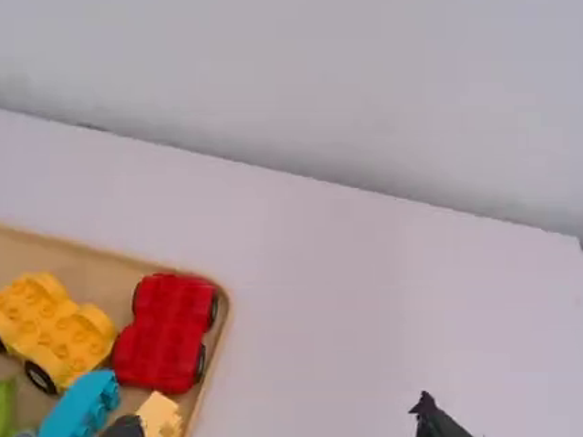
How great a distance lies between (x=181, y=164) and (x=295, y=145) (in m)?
0.123

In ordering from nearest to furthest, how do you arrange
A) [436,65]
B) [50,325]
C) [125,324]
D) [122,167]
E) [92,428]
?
1. [92,428]
2. [50,325]
3. [125,324]
4. [436,65]
5. [122,167]

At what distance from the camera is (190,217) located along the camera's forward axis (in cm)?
49.8

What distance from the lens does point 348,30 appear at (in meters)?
0.491

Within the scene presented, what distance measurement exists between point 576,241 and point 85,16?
547 mm

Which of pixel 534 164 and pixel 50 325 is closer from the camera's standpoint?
pixel 50 325

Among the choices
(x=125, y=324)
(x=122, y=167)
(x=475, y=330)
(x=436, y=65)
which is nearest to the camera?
(x=125, y=324)

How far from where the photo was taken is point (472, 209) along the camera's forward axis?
1.922 feet

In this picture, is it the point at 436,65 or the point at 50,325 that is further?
the point at 436,65

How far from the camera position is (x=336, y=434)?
357 mm

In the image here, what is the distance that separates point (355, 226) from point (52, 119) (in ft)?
1.237

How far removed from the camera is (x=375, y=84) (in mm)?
519

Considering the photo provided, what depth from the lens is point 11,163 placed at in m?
0.522

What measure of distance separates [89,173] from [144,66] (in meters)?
0.126

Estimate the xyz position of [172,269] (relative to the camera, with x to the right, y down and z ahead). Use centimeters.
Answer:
(-9.9, 4.3, 43.3)

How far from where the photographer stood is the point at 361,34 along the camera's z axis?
49.1cm

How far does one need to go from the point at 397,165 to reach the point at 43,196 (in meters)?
0.356

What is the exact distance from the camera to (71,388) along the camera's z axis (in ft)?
1.046

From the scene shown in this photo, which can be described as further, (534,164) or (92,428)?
(534,164)

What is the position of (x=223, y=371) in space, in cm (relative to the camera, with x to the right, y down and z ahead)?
(-5.0, 11.2, 38.2)

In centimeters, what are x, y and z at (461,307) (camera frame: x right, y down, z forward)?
(14.8, 7.8, 45.9)

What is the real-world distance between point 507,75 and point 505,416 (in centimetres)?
29.7

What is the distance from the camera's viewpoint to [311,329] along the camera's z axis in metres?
0.420
